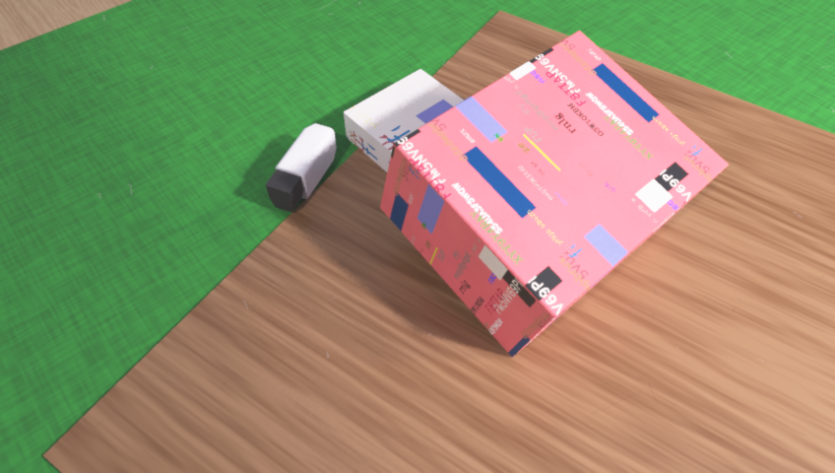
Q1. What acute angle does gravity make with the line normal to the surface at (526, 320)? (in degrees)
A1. 90 deg

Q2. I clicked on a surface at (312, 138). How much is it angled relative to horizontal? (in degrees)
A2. 0 deg

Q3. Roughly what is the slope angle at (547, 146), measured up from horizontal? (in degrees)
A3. 13 deg

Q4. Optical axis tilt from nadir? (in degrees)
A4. 37 deg

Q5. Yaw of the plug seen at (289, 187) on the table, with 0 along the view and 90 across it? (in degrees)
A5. 22 deg

